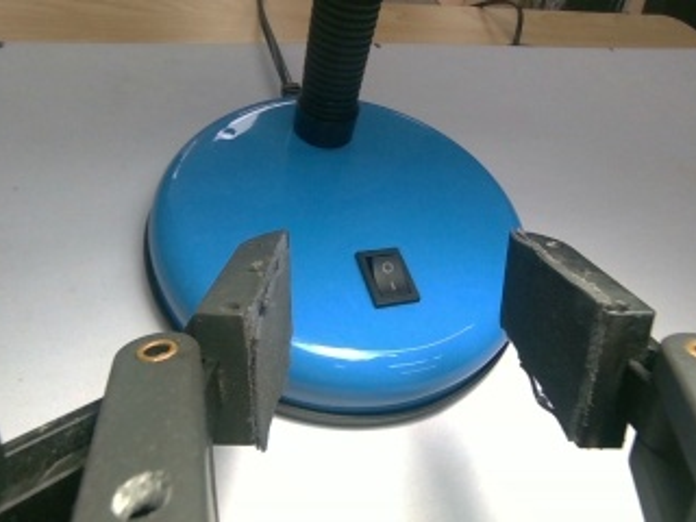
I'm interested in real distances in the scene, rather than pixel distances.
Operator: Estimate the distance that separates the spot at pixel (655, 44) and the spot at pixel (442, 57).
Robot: Roughly 25.8 cm
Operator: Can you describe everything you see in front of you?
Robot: A round, glossy blue base with a black ribbed neck rising from its back and a small black switch on top sits on a light grey surface. My two dark gripper fingers are open on either side in the foreground. A light wooden surface and some dark cables are visible in the background.
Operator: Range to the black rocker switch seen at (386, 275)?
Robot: Roughly 14.9 cm
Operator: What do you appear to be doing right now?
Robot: I seem to be reaching toward the blue base with my gripper open, perhaps to operate its switch.
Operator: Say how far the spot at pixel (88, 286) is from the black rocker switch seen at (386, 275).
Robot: Roughly 9.9 cm
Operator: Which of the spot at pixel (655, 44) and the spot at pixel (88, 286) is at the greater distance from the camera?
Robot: The spot at pixel (655, 44)
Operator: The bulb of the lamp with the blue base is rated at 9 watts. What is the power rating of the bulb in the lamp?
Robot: The lamp's bulb is rated at 9 watts.
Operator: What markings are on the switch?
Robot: A circle and a short line.
